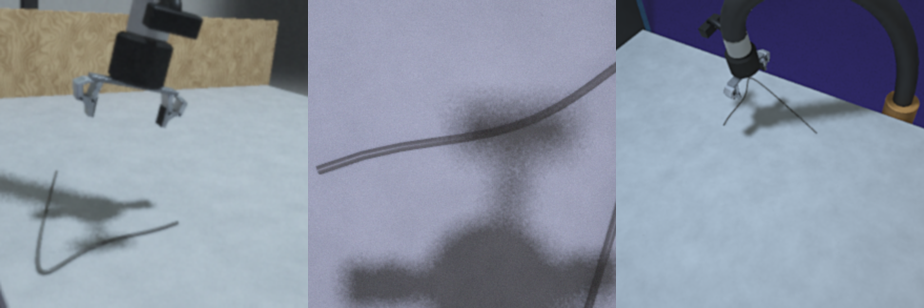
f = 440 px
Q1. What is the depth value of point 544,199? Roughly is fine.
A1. 263 mm

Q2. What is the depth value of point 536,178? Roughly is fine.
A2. 261 mm

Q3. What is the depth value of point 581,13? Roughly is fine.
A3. 253 mm

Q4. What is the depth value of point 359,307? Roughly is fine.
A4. 258 mm

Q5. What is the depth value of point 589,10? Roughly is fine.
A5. 253 mm

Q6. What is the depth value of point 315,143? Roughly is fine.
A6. 245 mm

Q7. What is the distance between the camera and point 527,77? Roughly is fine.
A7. 254 mm

